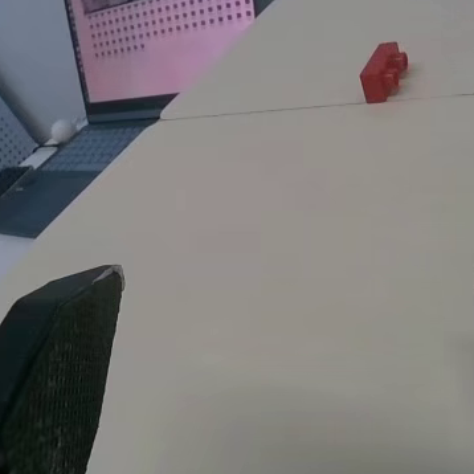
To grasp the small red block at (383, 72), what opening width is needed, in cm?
Roughly 2.2cm.
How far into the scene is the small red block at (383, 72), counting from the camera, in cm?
Approximately 28.9cm.
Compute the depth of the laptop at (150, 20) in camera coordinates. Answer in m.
It's 0.831m away.
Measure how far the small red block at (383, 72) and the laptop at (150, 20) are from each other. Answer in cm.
Best guess: 64.6cm.
